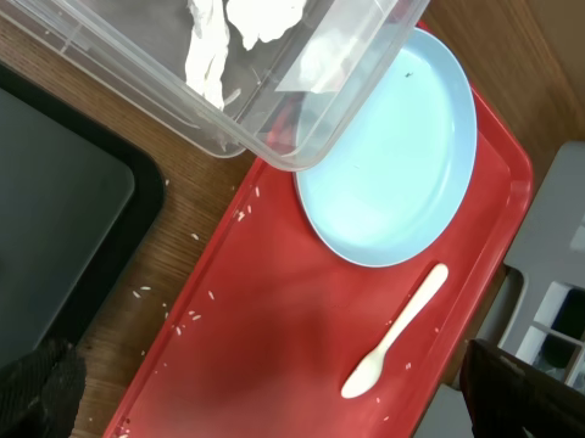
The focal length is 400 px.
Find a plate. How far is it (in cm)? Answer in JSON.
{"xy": [394, 158], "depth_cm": 33.0}
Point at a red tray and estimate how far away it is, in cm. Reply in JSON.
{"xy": [246, 303], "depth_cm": 29.6}
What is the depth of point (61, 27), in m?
0.204
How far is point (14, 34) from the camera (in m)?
0.200
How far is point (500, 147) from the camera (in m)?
0.390
